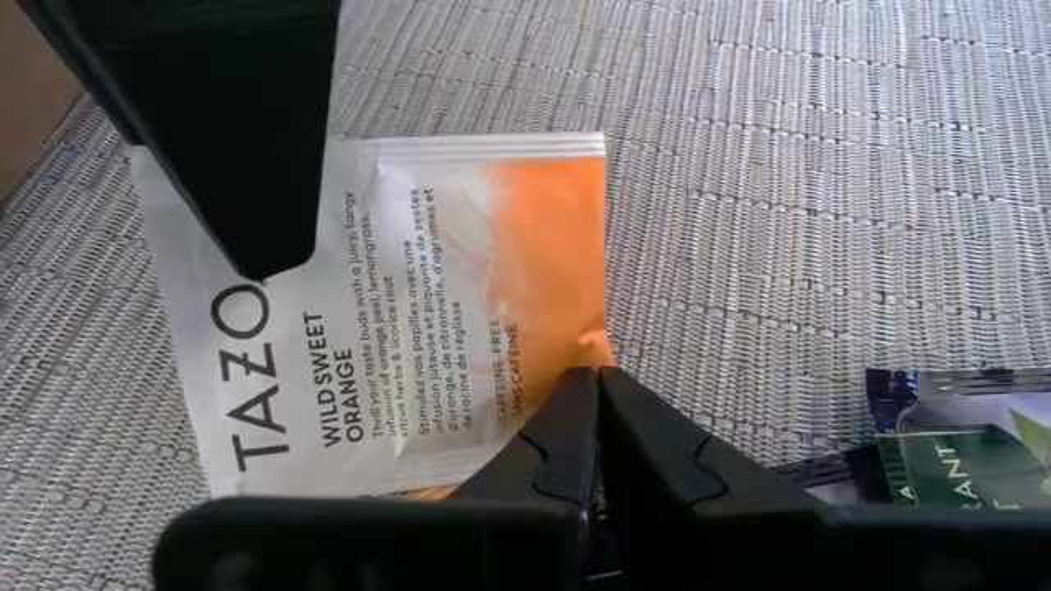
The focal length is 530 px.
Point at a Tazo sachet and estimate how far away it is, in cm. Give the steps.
Position in the image: (373, 363)
Edge pixels: (171, 324), (604, 307)
Size in pixels = √((604 − 171)² + (324 − 307)²) = 433 px
Actual size ≈ 7.8 cm
Distance = focal length × actual size / size in pixels = 530 × 7.8 / 433 = 9.5 cm
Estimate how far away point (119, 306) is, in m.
0.20
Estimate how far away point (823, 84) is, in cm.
23.2
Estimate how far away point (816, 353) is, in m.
0.18
